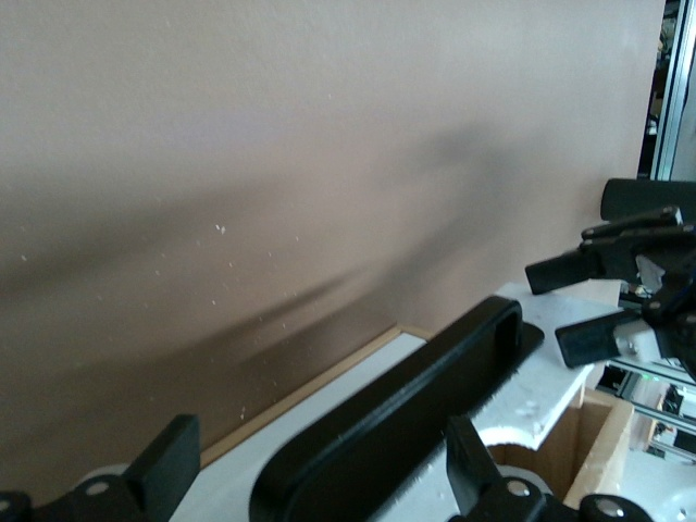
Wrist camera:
Ignoring sideways offset, the handle is ahead of the fingertips along the approach axis by 1.6 inches.
With the gripper as reference, the handle sits to the right.
